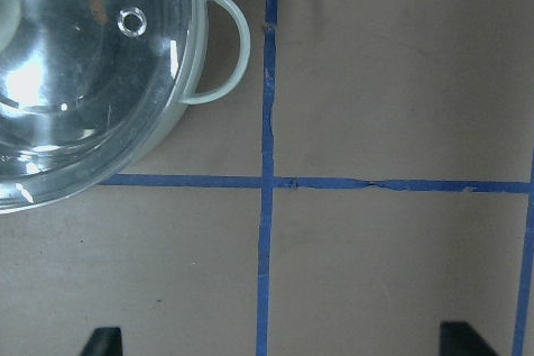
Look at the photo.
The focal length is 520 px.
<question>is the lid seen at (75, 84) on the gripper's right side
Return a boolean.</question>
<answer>False</answer>
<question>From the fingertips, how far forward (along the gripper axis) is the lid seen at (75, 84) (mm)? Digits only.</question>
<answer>223</answer>
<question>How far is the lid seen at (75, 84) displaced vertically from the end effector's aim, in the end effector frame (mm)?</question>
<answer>up 83</answer>
